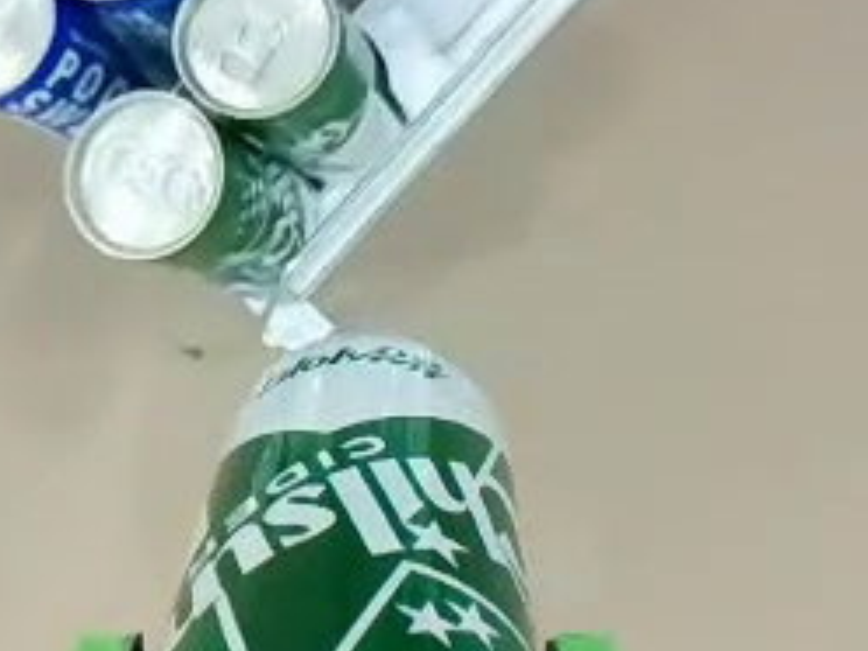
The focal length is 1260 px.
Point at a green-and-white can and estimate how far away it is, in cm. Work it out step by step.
Position in the image: (267, 50)
Endpoints: (235, 122), (344, 14)
Size in pixels = √((344 − 235)² + (122 − 14)²) = 153 px
Physical size ≈ 4.6 cm
Depth = focal length × physical size ÷ size in pixels = 1260 × 4.6 ÷ 153 = 37.9 cm
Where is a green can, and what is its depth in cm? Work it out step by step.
Position in the image: (159, 183)
Endpoints: (146, 261), (224, 137)
Size in pixels = √((224 − 146)² + (261 − 137)²) = 146 px
Physical size ≈ 4.4 cm
Depth = focal length × physical size ÷ size in pixels = 1260 × 4.4 ÷ 146 = 38.0 cm
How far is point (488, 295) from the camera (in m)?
0.494
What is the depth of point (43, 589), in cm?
54.0
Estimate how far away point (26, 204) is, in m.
0.544
